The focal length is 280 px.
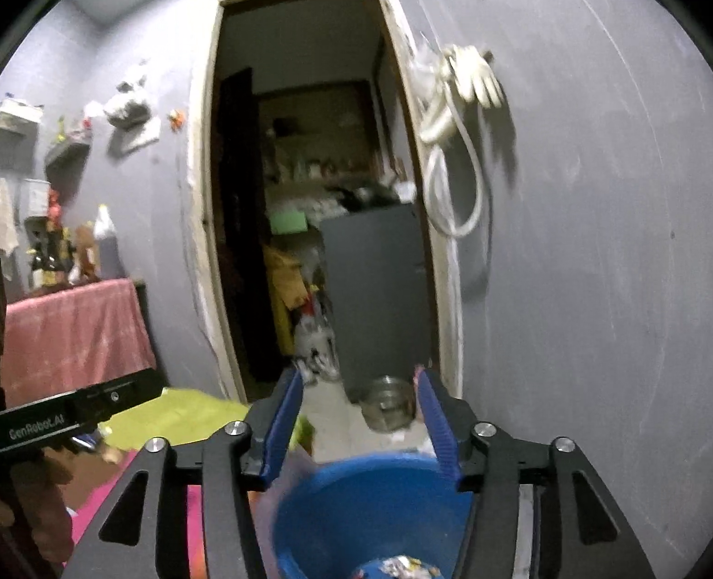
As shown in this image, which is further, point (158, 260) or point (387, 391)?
point (387, 391)

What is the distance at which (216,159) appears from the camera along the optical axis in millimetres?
814

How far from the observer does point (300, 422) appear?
0.351 m

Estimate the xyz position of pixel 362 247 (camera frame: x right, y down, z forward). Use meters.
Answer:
(0.023, -0.168, 1.137)

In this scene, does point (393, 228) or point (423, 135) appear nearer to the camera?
point (423, 135)

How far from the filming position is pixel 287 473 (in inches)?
11.36

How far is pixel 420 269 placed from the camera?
1.183 m

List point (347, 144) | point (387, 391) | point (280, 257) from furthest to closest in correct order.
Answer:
point (347, 144), point (280, 257), point (387, 391)

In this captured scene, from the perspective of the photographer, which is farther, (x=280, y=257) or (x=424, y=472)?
(x=280, y=257)

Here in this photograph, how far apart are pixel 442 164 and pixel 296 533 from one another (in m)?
0.896

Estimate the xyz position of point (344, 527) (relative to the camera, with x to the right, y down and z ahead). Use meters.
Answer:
(-0.019, 0.380, 0.333)

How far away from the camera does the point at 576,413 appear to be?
0.403 meters

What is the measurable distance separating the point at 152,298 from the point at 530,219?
1.067 m

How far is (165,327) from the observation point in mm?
744

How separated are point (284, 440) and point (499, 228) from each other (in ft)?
2.453

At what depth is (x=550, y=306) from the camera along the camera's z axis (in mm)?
503

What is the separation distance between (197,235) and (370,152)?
1589 millimetres

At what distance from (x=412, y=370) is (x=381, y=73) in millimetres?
1898

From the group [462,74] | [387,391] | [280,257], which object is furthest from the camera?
[280,257]

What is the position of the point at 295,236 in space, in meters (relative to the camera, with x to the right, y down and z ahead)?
(-0.421, -0.369, 1.907)

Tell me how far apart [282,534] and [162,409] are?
289 mm

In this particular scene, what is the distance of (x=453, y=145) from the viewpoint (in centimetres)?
71.0

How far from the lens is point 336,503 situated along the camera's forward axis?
33.3cm
